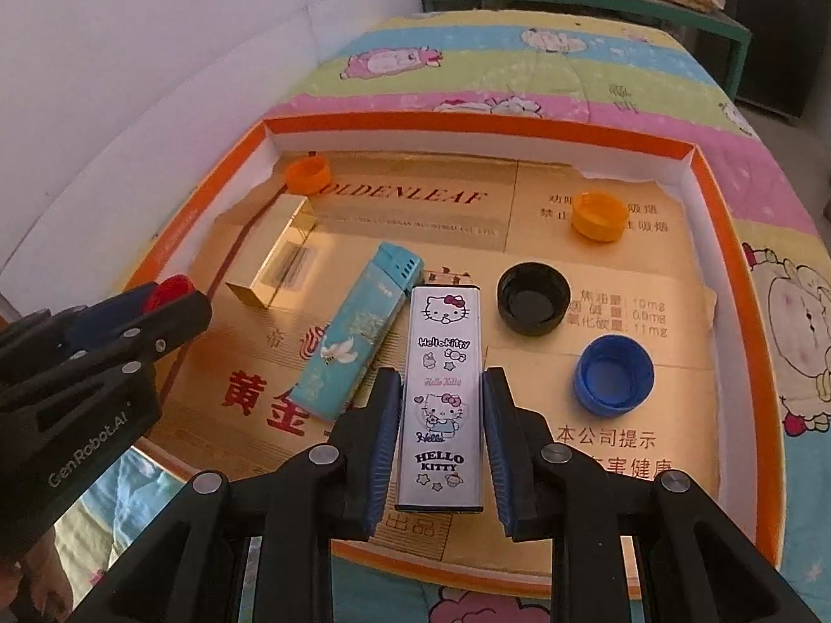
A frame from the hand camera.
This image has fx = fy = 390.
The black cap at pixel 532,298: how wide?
3.0 cm
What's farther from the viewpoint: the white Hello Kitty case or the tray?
the tray
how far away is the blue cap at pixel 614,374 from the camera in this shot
14.2 cm
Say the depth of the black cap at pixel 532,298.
16.5 cm
